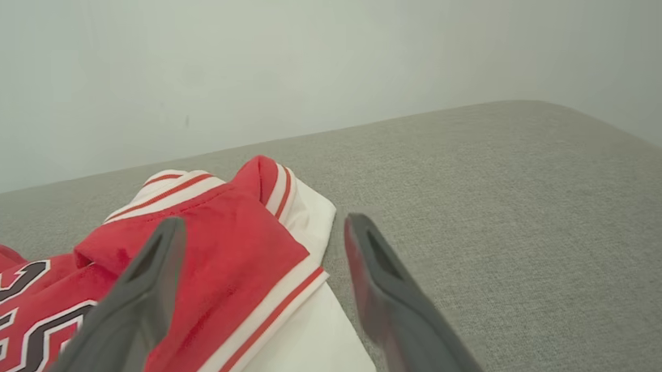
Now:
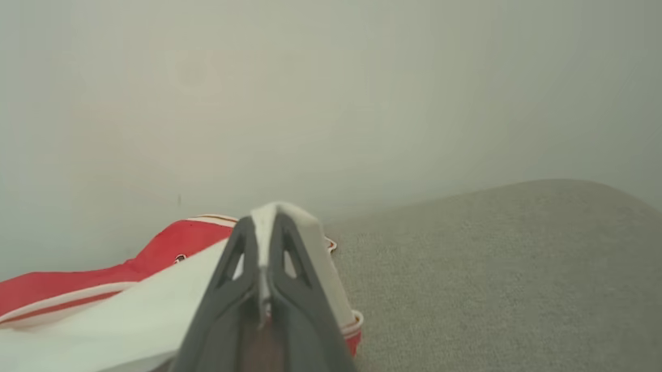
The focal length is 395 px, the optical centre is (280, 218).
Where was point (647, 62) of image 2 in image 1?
out of view
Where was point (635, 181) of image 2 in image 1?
[567, 93]
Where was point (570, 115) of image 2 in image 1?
[518, 31]
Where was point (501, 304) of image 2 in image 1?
[474, 136]
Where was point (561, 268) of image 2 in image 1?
[516, 119]
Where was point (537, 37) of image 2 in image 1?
out of view
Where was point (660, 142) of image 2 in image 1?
[586, 59]
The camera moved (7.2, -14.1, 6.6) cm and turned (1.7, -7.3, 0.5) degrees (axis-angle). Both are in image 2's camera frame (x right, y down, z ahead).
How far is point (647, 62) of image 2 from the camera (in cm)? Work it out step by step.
Same point in image 1: out of view, so can't triangulate
Depth ≈ 43.8 cm
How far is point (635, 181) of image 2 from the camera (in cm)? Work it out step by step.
Same point in image 1: (567, 93)
Lens distortion: too large to triangulate
Depth ≈ 50.7 cm
